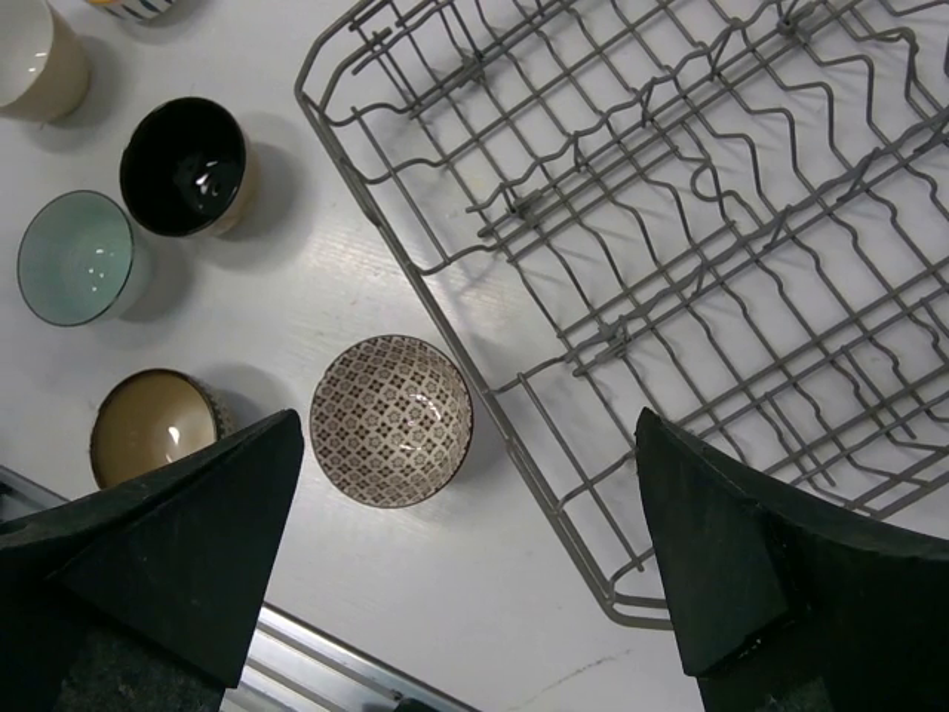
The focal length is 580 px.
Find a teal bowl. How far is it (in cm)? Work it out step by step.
Pixel: (83, 270)
Endpoints: (21, 288), (134, 232)
Apparent size = √((134 − 21)² + (288 − 232)²) = 126 px
Real size ≈ 9.8 cm
Distance = focal length × real size / apparent size = 580 × 9.8 / 126 = 45.1 cm
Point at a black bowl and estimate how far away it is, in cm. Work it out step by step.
Pixel: (183, 169)
Endpoints: (151, 231), (215, 103)
Apparent size = √((215 − 151)² + (231 − 103)²) = 143 px
Real size ≈ 11.3 cm
Distance = focal length × real size / apparent size = 580 × 11.3 / 143 = 45.8 cm
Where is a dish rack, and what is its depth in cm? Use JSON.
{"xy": [670, 206], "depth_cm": 42.7}
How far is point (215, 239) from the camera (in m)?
0.506
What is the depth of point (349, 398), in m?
0.425
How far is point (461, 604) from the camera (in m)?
0.429
